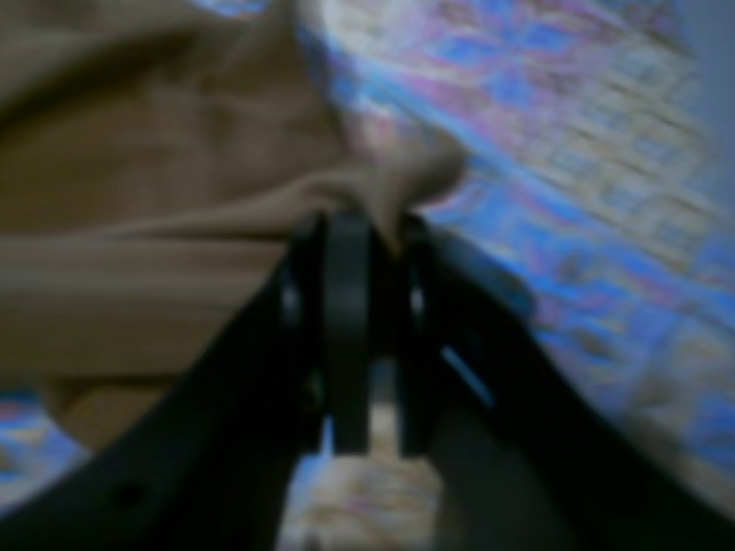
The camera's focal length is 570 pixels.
Can you tell how far pixel [532, 318] is from the camera? No need to be exact. Tell me briefly. Estimated at 240 millimetres.
Can the camera see the patterned table cloth right now? Yes
